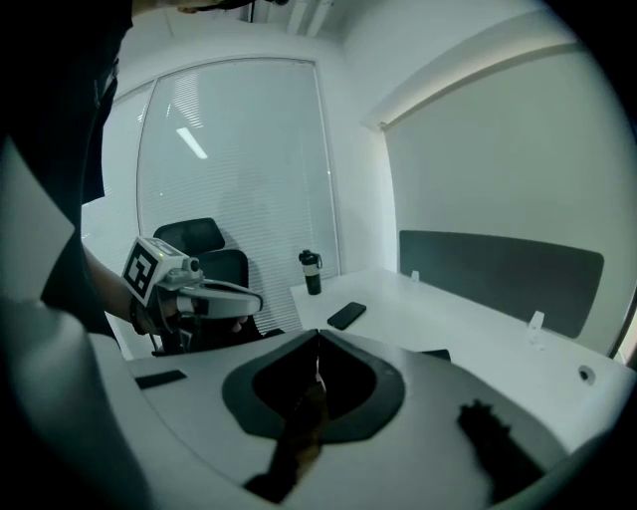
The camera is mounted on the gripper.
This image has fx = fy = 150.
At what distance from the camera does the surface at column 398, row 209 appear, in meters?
The surface at column 398, row 209 sits about 0.92 m away.
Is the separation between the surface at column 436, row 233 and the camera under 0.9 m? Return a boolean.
true
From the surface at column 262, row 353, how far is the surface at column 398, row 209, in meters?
Straight line: 1.08 m.
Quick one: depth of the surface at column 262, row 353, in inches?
The surface at column 262, row 353 sits about 3 in away.
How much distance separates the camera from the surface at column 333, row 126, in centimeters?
Roughly 81 cm from the viewpoint.
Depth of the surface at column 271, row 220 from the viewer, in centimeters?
Roughly 80 cm.
